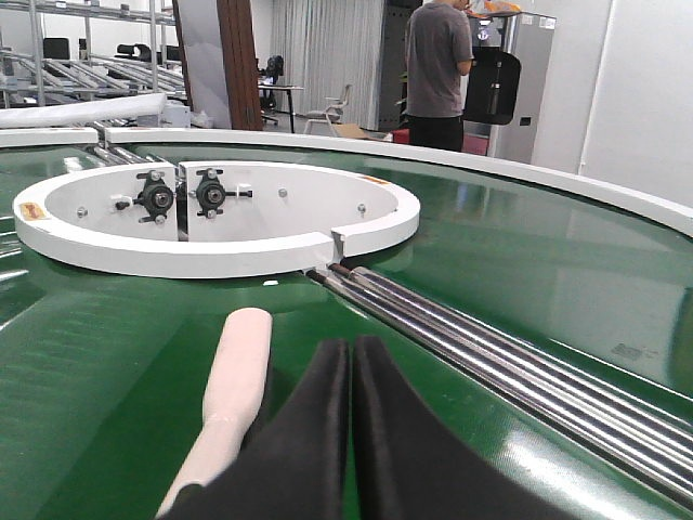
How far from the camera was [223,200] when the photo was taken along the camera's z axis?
3.742ft

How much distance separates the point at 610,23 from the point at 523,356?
3254 mm

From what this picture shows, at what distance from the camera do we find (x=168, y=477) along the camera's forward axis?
13.52 inches

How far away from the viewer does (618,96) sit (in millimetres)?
3170

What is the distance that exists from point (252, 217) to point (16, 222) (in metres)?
0.519

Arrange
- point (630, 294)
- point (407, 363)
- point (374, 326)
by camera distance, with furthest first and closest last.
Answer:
point (630, 294) → point (374, 326) → point (407, 363)

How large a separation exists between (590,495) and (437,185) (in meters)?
0.978

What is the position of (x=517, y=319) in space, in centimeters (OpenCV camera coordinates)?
(19.2, 8.7, 60.9)

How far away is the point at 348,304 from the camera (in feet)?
1.992

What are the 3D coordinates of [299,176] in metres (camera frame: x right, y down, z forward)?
(-0.105, -0.144, 1.164)

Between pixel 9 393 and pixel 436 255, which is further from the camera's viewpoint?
pixel 436 255

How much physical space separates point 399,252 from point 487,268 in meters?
0.131

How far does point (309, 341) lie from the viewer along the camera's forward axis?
52.2 cm

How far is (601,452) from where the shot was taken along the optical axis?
406 mm

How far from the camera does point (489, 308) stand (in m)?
0.633

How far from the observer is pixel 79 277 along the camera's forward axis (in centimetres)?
61.9

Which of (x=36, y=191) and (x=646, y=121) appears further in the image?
(x=646, y=121)

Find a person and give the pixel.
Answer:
[439, 70]
